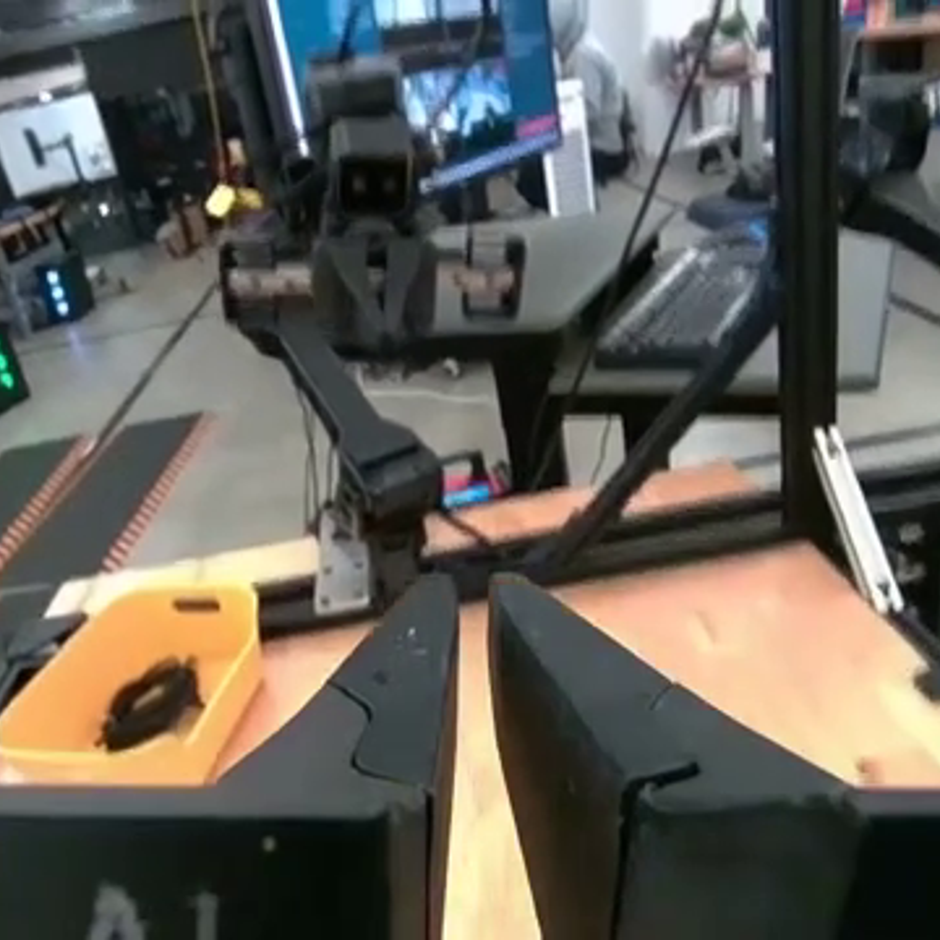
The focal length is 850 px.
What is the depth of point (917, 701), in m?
0.55
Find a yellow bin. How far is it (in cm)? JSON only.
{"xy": [171, 622], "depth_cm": 72.5}
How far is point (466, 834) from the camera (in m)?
0.53
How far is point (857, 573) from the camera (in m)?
0.66
